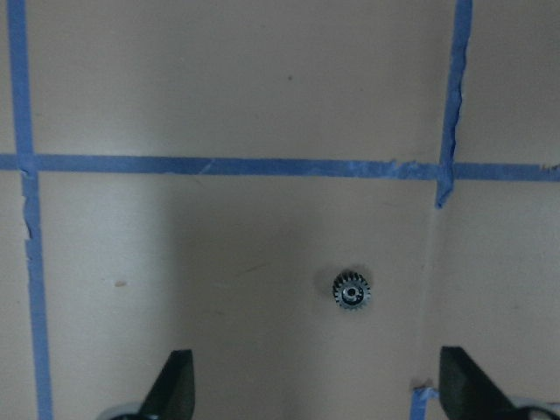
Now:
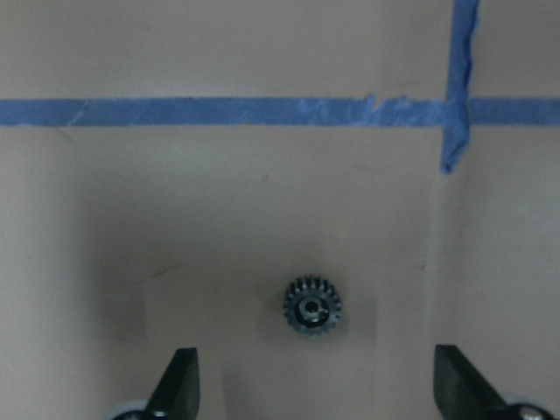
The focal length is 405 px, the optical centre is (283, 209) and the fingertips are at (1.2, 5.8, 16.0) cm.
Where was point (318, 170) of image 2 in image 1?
[358, 205]
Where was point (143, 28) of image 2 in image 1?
[255, 114]
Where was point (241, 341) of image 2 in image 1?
[301, 315]
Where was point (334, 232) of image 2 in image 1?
[367, 243]
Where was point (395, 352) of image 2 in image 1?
[401, 323]
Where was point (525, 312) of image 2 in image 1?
[483, 299]
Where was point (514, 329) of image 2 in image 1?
[476, 310]
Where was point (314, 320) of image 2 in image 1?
[353, 300]
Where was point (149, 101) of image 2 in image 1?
[254, 160]
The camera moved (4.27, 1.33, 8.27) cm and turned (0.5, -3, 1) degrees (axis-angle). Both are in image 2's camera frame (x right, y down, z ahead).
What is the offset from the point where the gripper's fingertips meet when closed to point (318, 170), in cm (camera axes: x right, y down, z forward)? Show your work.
Same point in image 1: (358, 205)
Lens distortion: small
Without the rotation = (358, 205) rotated by (-0.5, 3, -1) degrees = (380, 207)
Shift in x = 380 - 318 = 62 px
Pixels from centre = 380 - 283 = 97 px
Depth = (focal length · move right - pixels from centre · move ahead) / shift = (405 · 4.27 - 97 · 8.27) / 62 = (1729.35 - 802.19) / 62 = 927.16 / 62 = 15.0 cm
Right of the camera = (x - centre x) · depth / focal length = (318 - 283) · 15.0 / 405 = 1.3 cm
Down from the camera = (y - centre y) · depth / focal length = (170 - 209) · 15.0 / 405 = -1.4 cm
Offset = (right, down, depth) - fingertips = (1.3, -1.4, 15.0) - (1.2, 5.8, 16.0) = (0.1, -7.2, -1.0) cm
Between the fingers? no
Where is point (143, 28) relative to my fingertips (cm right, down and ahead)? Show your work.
Same point in image 1: (255, 114)
Lens distortion: small
Without the rotation = (255, 114) rotated by (-0.5, 3, -1) degrees = (275, 118)
Shift in x = 275 - 143 = 132 px
Pixels from centre = 275 - 283 = -8 px
Depth = (focal length · move right - pixels from centre · move ahead) / shift = (405 · 4.27 - (-8) · 8.27) / 132 = (1729.35 - (-66.16)) / 132 = 1795.51 / 132 = 13.6 cm
Right of the camera = (x - centre x) · depth / focal length = (143 - 283) · 13.6 / 405 = -4.7 cm
Down from the camera = (y - centre y) · depth / focal length = (28 - 209) · 13.6 / 405 = -6.1 cm
Offset = (right, down, depth) - fingertips = (-4.7, -6.1, 13.6) - (1.2, 5.8, 16.0) = (-5.9, -11.9, -2.4) cm
Between the fingers? no
